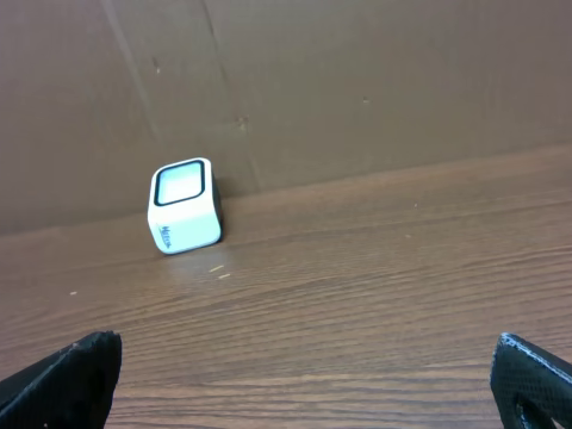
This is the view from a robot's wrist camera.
Query: Please give distance of pixel [18, 57] from pixel [107, 244]. Give it in centimeters. Answer in JSON.
Result: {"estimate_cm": 31.7}
Query: Pixel [150, 279] is how far from the camera in centimeters? Answer in JSON.
Result: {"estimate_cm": 48.7}
Query: From this vantage point, how far off is pixel [107, 244] in centimeters? Answer in JSON.
Result: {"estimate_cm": 60.9}
Query: I'd like the distance from the camera to pixel [272, 156]. Give it in centimeters. Answer in JSON.
Result: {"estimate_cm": 62.1}
Query: Camera-to-pixel [17, 294] range in centimeters? Answer in JSON.
Result: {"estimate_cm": 53.8}
Query: depth from camera for pixel [18, 57]
Give it in centimeters. Answer in JSON.
Result: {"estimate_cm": 60.4}
Query: For the log: distance between pixel [272, 156] and pixel [29, 228] in centimeters? Answer in JSON.
Result: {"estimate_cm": 51.0}
Query: depth from camera for pixel [223, 63]
Give it in centimeters. Answer in JSON.
Result: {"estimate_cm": 56.3}
